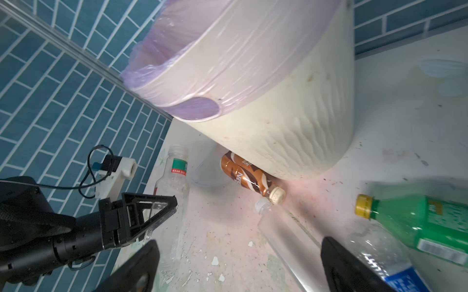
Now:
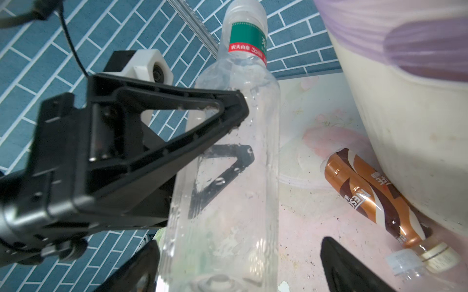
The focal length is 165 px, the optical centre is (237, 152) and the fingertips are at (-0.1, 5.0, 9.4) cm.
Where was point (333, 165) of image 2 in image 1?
[224, 162]
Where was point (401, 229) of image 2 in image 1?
[259, 187]
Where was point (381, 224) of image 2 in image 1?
[252, 189]
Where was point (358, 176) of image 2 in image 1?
[236, 164]
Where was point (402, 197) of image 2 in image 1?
[259, 169]
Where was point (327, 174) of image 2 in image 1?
[223, 169]
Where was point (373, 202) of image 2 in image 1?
[244, 177]
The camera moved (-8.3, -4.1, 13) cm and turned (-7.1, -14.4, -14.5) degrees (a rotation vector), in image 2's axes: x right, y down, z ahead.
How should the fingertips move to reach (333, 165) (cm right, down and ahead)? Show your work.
Match in image 1: (224, 162)
Lens distortion: small
With the camera's turn undone = (224, 162) rotated by (7.1, 14.4, 14.5) degrees = (266, 143)
Disparity in x = 266 − 333 = -67 px
Pixels from centre = 266 − 237 = 29 px
Depth = (focal length × move right − pixels from centre × move ahead) / disparity = (165 × (-8.3) − 29 × 13) / (-67) = (-1369.5 − 377) / (-67) = -1746.5 / (-67) = 26.1 cm
Right of the camera ≈ 15.0 cm
Down from the camera ≈ 1.9 cm
From the fingertips = (right, down, depth) − fingertips = (15.0, 1.9, 26.1) − (-0.1, 5.0, 9.4) = (15.1, -3.1, 16.7) cm
Would the fingertips close on that exact spot? no
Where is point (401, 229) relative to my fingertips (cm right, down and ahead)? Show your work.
Match in image 1: (259, 187)
Lens distortion: small
With the camera's turn undone = (259, 187) rotated by (7.1, 14.4, 14.5) degrees = (295, 178)
Disparity in x = 295 − 401 = -106 px
Pixels from centre = 295 − 237 = 58 px
Depth = (focal length × move right − pixels from centre × move ahead) / disparity = (165 × (-8.3) − 58 × 13) / (-106) = (-1369.5 − 754) / (-106) = -2123.5 / (-106) = 20.0 cm
Right of the camera ≈ 19.8 cm
Down from the camera ≈ 8.7 cm
From the fingertips = (right, down, depth) − fingertips = (19.8, 8.7, 20.0) − (-0.1, 5.0, 9.4) = (19.9, 3.7, 10.6) cm
Would the fingertips close on that exact spot? no
